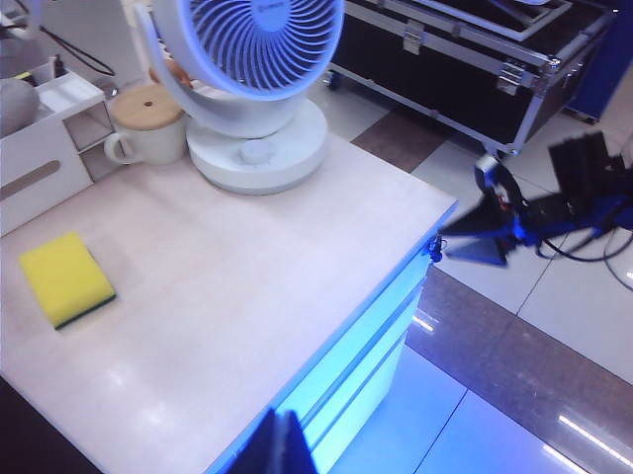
Find a black flight case. Give the pixel, then the depth in cm.
Answer: (x=465, y=70), 168 centimeters
How far is the spot at pixel (x=594, y=356) from where the picture was taken?
Answer: approximately 134 centimeters
